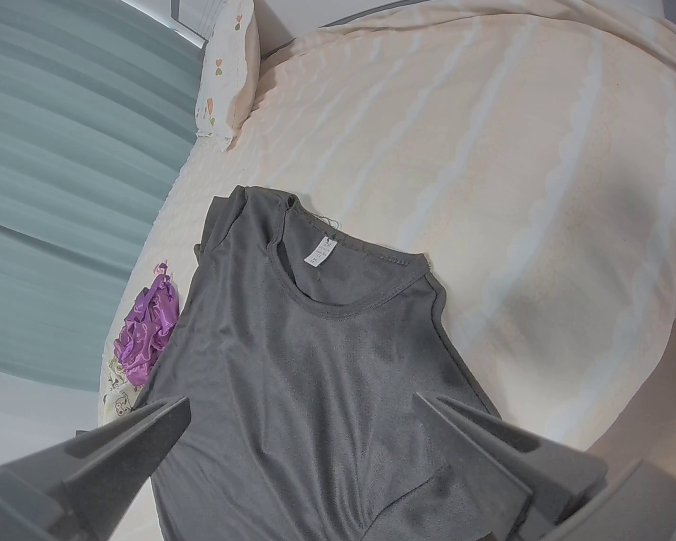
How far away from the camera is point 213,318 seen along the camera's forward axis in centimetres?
33.3

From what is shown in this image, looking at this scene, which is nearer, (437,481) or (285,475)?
(437,481)

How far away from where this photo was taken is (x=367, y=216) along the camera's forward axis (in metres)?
0.22

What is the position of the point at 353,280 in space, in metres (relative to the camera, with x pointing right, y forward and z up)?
(0.012, 0.200, -0.008)

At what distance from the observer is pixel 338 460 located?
15.2cm

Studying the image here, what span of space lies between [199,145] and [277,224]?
94.6cm

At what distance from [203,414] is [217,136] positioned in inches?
27.27

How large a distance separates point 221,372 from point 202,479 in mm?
155

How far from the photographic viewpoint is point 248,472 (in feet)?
0.63

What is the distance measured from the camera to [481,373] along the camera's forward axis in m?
0.13

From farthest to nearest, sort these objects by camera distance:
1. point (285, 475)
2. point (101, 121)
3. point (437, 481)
point (101, 121), point (285, 475), point (437, 481)

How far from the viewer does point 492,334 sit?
0.436 feet

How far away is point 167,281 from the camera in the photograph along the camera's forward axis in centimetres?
54.3

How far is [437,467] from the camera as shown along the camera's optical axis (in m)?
0.12

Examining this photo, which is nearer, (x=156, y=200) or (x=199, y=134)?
(x=199, y=134)

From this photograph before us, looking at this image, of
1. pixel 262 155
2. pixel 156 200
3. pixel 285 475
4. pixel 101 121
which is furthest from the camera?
pixel 156 200

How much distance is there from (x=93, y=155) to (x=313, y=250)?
1728 millimetres

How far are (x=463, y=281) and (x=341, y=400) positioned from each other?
0.390 ft

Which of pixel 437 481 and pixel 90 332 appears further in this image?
pixel 90 332

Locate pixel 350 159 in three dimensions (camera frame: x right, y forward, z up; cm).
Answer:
(1.7, 25.9, 12.2)

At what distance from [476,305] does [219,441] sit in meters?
0.30

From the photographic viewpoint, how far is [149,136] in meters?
1.10

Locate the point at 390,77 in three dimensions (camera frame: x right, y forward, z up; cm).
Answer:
(7.6, 26.8, 24.4)
